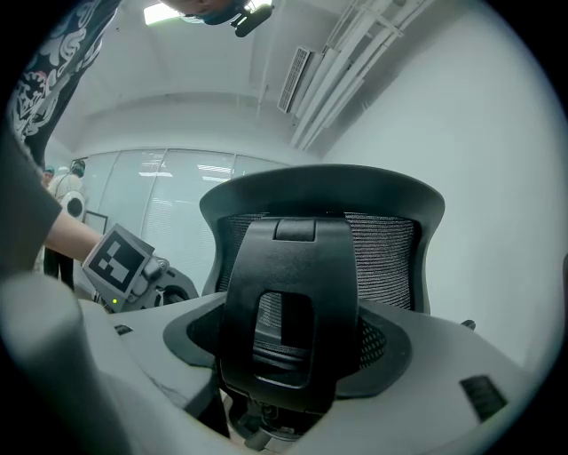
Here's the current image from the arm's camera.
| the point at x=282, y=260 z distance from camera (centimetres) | 8 |
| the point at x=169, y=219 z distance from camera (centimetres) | 142 |
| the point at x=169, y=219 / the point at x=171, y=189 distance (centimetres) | 41 |
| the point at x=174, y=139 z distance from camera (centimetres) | 150 |
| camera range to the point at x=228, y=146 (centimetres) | 174 |
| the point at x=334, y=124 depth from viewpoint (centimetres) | 177 |
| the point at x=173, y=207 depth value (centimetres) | 145 |
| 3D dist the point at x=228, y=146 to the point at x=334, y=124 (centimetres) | 168 |
